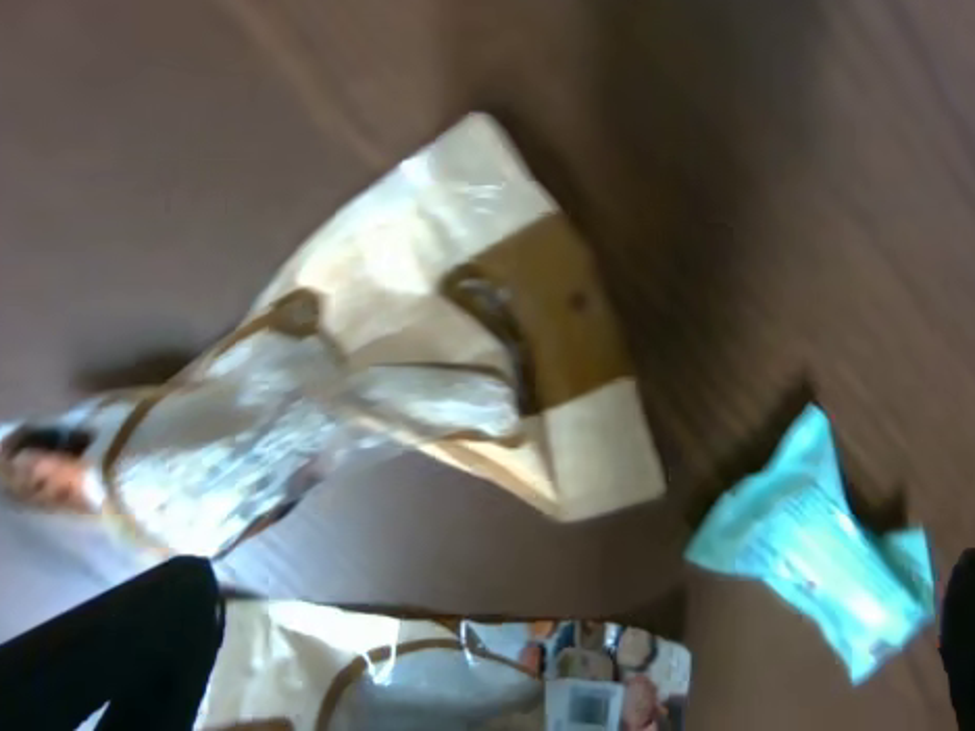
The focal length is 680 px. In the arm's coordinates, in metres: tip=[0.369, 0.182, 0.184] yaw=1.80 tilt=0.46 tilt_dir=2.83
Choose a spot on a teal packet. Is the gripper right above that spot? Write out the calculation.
Teal packet: pixel (782, 536)
Where the gripper would land: (433, 428)
Error right in the image ≈ 0.149 m
Error up in the image ≈ -0.053 m
Image right, in the arm's axes = (cos(yaw), sin(yaw)) = (cos(1.80), sin(1.80)) = (-0.227, 0.974)
Image up, in the arm's axes = (-sin(yaw), cos(yaw)) = (-0.974, -0.227)
Move = error right * image right + error up * image up = 0.149 * (-0.227, 0.974) + (-0.053) * (-0.974, -0.227) = (0.018, 0.157) m
Goal = tip + move = (0.369, 0.182) + (0.018, 0.157) = (0.387, 0.339) m
Distance to move = sqrt(0.018^2 + 0.157^2) = 0.158 m
Lined up (within 0.02 m)? 0.158 >= 0.02, so no
